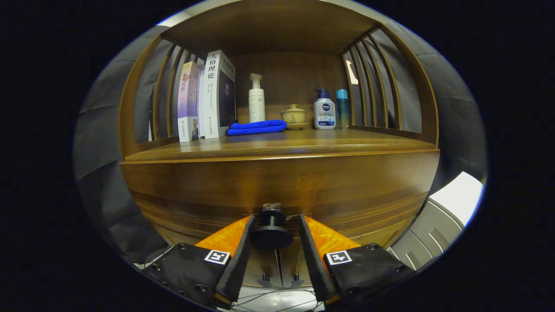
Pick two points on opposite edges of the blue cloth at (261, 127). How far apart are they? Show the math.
Actual span ≈ 13.2 cm
Opposite edges: (227, 130), (286, 125)
Span in pixels = √((286 - 227)² + (130 - 125)²) = 59 px
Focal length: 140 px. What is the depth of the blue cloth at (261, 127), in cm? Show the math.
Depth = focal length · actual span / span in pixels = 140 · 13.2 / 59 = 31.3 cm
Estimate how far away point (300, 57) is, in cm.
37.6
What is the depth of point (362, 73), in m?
0.29
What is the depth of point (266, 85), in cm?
41.5
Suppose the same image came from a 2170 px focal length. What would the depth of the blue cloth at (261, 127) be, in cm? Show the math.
Depth = focal length · actual span / span in pixels = 2170 · 13.2 / 59 = 485.5 cm
